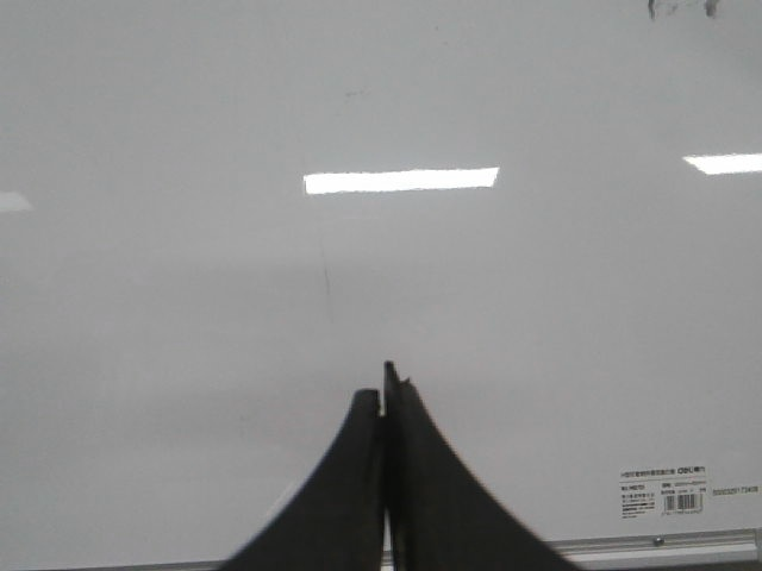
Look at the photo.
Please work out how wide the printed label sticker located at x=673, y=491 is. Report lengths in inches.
1.0
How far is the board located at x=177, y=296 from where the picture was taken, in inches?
12.1
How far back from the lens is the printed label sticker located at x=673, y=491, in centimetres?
32.5
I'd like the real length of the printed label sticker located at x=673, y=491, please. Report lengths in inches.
2.0
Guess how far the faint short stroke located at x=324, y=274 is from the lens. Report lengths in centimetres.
30.8
